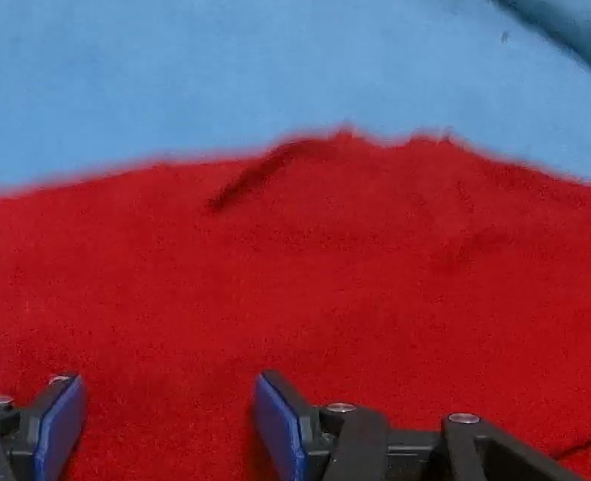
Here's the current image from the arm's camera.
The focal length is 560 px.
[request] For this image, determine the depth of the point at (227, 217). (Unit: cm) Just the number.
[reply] 24.9
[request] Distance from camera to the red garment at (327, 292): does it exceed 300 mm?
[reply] Nope
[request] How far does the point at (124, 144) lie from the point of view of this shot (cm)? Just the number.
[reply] 28.5
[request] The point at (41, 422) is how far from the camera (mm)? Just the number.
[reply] 97
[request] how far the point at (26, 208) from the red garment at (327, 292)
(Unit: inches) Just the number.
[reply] 5.3
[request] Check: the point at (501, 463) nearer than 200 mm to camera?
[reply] Yep
